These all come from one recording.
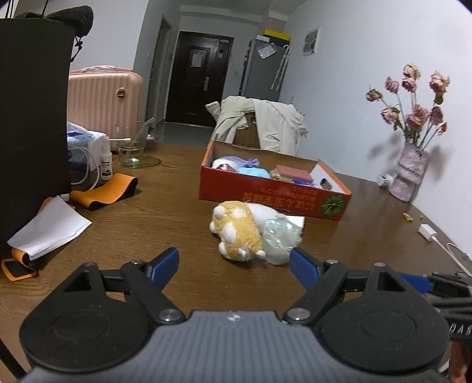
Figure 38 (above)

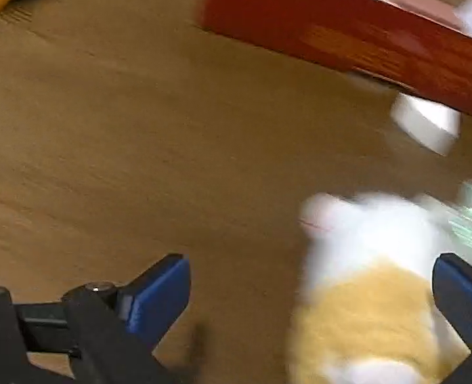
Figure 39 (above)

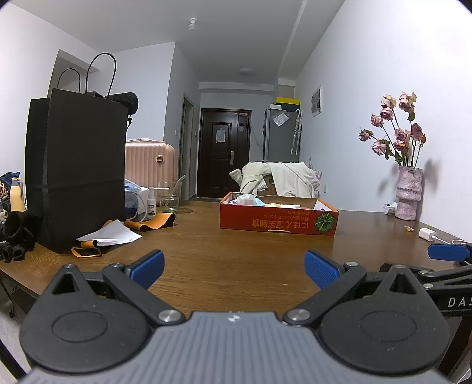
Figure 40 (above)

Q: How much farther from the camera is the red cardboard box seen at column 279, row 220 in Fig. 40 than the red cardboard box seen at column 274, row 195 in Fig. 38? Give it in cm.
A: 14.4
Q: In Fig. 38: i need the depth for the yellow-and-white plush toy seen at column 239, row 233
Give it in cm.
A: 28.6
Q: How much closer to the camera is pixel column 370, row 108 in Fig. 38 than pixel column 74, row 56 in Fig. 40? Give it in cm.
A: 99.8
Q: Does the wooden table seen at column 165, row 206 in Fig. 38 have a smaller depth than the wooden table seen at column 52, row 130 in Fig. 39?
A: Nope.
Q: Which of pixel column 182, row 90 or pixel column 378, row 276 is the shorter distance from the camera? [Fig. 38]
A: pixel column 378, row 276
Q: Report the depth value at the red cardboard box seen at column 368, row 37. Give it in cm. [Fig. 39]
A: 35.8
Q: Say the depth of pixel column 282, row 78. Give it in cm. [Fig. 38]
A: 282.1
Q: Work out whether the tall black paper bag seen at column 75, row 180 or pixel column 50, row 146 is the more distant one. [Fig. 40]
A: tall black paper bag seen at column 75, row 180
